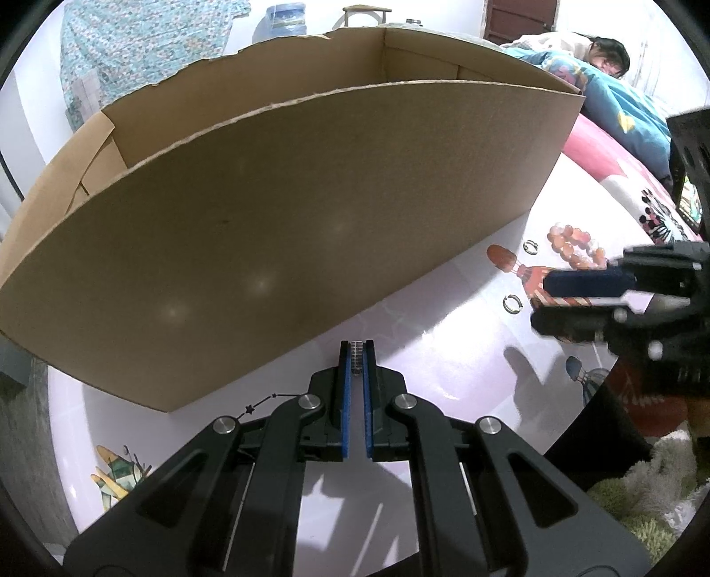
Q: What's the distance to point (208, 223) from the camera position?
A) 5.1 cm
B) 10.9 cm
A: A)
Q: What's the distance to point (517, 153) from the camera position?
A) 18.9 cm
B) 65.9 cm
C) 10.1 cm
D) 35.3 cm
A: C)
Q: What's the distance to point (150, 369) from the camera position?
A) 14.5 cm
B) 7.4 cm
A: B)
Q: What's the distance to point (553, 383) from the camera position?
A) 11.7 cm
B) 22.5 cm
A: A)
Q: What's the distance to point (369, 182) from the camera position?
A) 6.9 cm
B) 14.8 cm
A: A)
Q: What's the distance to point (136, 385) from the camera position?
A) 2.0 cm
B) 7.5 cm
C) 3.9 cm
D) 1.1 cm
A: B)
